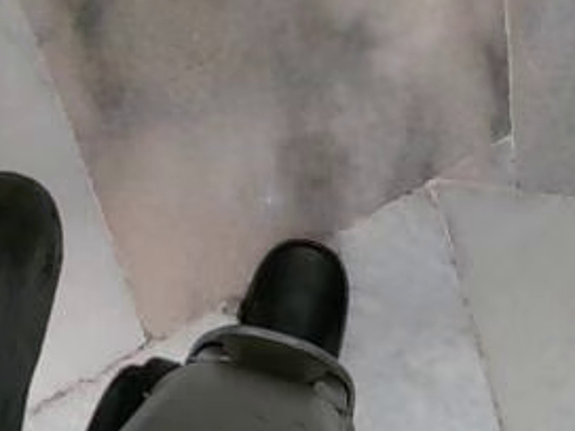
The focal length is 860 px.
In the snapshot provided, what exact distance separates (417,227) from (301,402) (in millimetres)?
343

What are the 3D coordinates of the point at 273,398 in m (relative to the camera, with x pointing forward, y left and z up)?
(0.281, 0.005, -0.058)

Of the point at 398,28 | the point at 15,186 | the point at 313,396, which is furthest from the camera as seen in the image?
the point at 398,28

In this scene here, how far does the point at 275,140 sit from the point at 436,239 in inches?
5.28

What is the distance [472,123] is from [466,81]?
0.099 ft

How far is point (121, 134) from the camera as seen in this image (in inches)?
24.59

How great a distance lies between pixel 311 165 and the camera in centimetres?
62.2

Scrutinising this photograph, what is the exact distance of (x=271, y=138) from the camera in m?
0.62

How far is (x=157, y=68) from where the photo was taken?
61.9 cm

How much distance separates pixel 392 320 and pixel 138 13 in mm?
290

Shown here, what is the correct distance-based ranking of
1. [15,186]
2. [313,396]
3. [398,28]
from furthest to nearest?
[398,28], [313,396], [15,186]

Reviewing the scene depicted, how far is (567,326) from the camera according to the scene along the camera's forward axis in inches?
24.67

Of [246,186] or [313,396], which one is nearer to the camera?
[313,396]

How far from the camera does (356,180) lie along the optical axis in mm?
622

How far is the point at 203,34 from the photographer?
24.23 inches

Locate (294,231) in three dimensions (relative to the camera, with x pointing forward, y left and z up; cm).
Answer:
(62.7, -0.4, -1.1)

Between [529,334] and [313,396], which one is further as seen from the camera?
[529,334]

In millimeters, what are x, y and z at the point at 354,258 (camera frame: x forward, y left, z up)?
(628, -47, -30)

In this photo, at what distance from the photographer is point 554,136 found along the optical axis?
614 mm

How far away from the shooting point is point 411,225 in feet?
2.04

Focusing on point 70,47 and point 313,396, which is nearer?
point 313,396

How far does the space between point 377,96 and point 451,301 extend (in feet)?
0.51

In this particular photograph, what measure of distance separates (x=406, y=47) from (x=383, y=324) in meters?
0.20
